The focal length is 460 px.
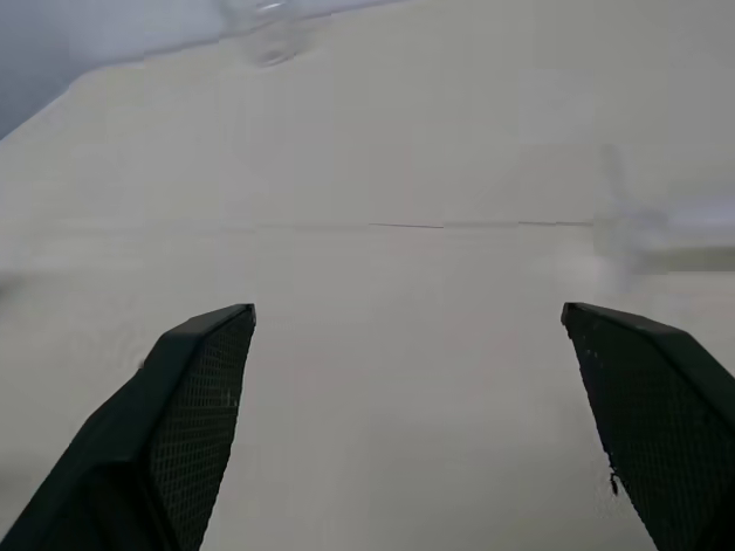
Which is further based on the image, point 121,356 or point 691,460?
point 121,356

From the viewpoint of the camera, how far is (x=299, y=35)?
56.9cm

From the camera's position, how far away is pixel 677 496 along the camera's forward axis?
0.219ft

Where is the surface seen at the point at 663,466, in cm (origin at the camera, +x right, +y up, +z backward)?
(4.4, -2.8, -7.0)

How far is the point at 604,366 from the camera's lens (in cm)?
8.6

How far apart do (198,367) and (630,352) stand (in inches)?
2.76

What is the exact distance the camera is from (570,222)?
0.822 feet

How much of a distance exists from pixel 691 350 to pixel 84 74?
984mm

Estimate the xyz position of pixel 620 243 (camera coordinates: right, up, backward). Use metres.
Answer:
(0.124, 0.016, -0.230)

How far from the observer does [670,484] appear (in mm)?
68

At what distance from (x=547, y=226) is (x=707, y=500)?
208mm

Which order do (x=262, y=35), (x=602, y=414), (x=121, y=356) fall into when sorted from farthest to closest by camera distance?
(x=262, y=35) → (x=121, y=356) → (x=602, y=414)

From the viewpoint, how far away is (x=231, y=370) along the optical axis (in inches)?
3.39

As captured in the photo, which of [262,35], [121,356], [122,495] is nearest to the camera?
[122,495]

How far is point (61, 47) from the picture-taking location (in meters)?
0.801

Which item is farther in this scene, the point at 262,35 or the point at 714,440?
the point at 262,35

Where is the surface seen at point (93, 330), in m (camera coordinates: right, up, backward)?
(-0.184, -0.037, -0.310)

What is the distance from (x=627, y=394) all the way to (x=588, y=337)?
1.6 cm

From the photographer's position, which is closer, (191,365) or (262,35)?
(191,365)

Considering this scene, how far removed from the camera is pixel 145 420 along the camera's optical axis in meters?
0.059

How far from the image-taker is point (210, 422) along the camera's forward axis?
2.93 inches

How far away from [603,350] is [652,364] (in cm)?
1.4
